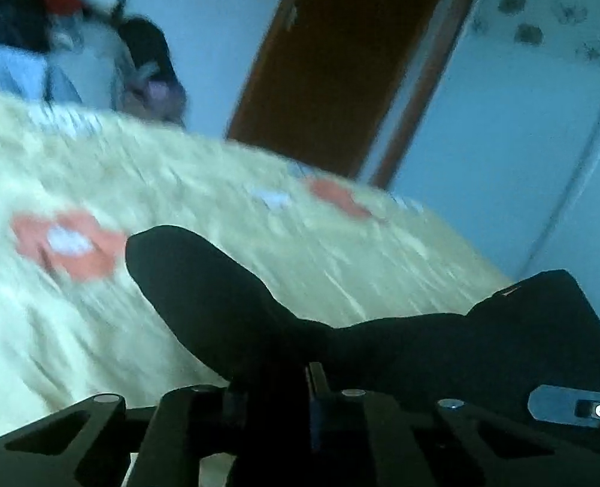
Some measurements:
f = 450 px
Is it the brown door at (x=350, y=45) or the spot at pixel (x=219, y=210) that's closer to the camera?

spot at pixel (x=219, y=210)

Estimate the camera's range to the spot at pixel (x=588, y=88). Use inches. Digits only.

35.3

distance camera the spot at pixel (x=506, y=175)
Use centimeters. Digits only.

111.8

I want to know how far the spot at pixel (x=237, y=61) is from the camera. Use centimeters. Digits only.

234.7

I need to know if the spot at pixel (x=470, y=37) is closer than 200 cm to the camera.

Yes

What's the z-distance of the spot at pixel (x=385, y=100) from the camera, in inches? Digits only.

105.4

